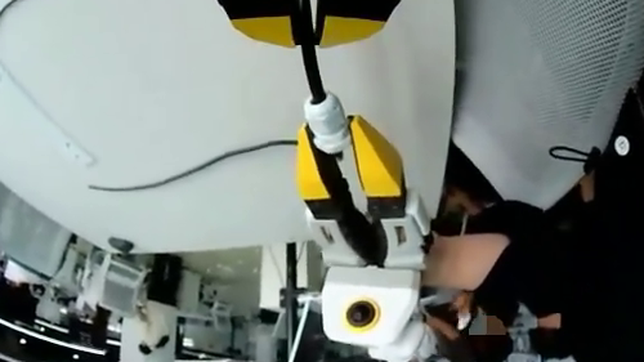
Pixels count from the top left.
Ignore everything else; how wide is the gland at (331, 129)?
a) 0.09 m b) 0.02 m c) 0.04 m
b) 0.02 m
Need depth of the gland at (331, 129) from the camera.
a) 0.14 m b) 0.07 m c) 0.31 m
a) 0.14 m
